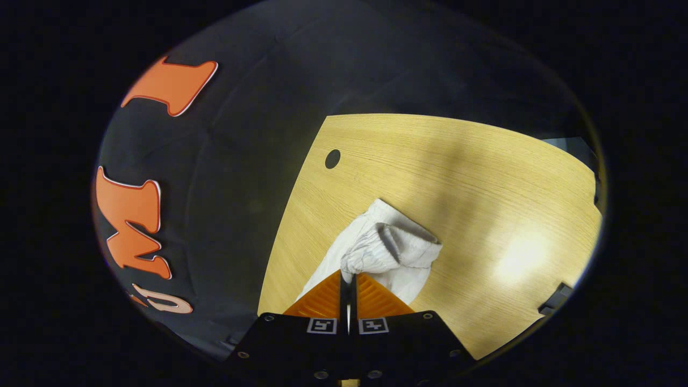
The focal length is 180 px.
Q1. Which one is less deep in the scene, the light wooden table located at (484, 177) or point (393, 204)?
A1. the light wooden table located at (484, 177)

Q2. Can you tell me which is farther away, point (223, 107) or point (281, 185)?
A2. point (281, 185)

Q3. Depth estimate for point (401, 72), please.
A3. 15.5 inches

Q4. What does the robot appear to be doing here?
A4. It seems to be picking up or handling a piece of cloth on a table.

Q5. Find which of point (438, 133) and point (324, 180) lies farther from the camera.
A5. point (324, 180)

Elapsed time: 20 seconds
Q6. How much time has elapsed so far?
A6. 20 seconds

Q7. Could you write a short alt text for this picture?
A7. Wrist-camera view of an orange-fingered gripper over a wooden table, with big orange letters on the dark floor or backdrop to the left.

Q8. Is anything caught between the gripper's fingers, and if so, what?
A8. Yes, the fingertips seem to be pinching a crumpled piece of white fabric.

